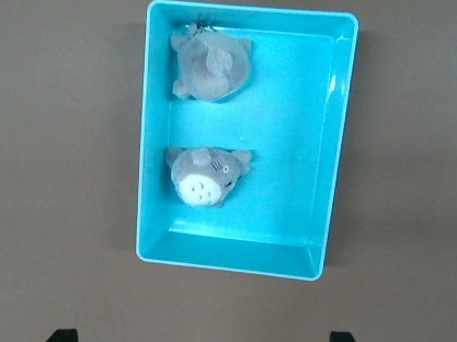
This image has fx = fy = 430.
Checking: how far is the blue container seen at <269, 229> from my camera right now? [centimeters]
63.8 cm
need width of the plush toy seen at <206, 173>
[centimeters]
9.9 cm
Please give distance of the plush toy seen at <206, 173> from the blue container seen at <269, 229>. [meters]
0.145 m
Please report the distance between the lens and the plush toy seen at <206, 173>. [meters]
0.556 m
